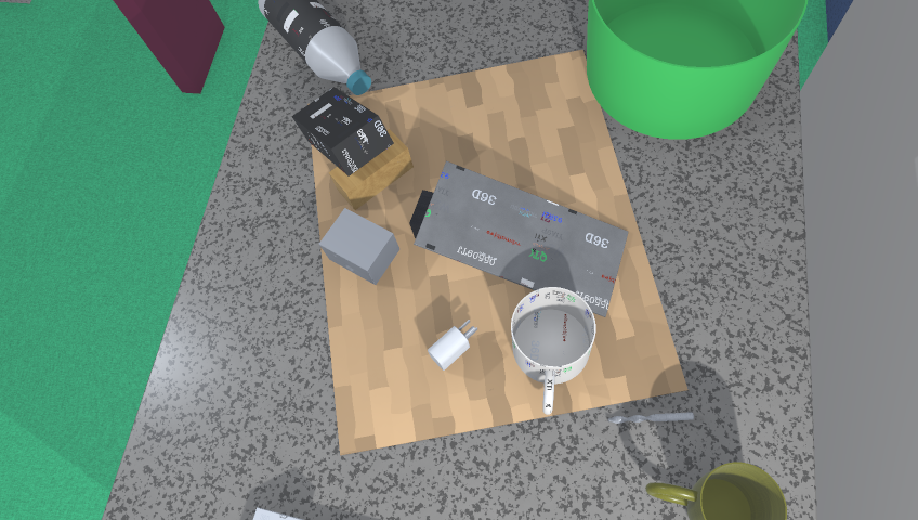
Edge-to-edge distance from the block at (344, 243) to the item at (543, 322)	17cm
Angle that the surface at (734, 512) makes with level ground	0°
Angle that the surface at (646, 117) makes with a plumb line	3°
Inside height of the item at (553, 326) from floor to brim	7cm
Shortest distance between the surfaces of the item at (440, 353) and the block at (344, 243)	11cm
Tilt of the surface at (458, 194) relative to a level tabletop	16°
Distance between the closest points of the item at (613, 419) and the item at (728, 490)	6cm
